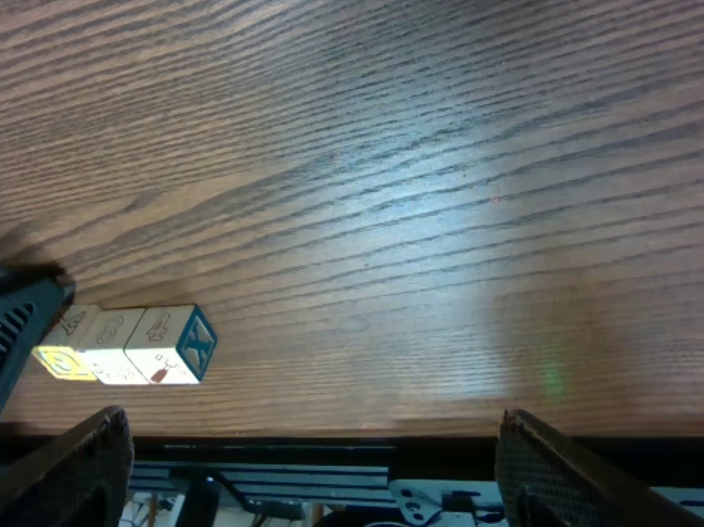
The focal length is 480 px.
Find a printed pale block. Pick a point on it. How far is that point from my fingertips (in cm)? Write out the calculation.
Where the fingertips would meet: pixel (310, 434), depth ~ 9.5 cm
Printed pale block: pixel (52, 353), depth ~ 25.8 cm
Forward = object depth - fingertip depth = 25.8 - 9.5 = 16.3 cm
Right of the fingertips ~ -13.9 cm
Down from the fingertips ~ 1.7 cm
Distance = sqrt(forward**2 + right**2 + down**2) = sqrt(16.3**2 + (-13.9)**2 + 1.7**2) = 21.5 cm
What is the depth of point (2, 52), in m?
0.174
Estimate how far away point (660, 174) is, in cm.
15.8
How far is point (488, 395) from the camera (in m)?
0.258
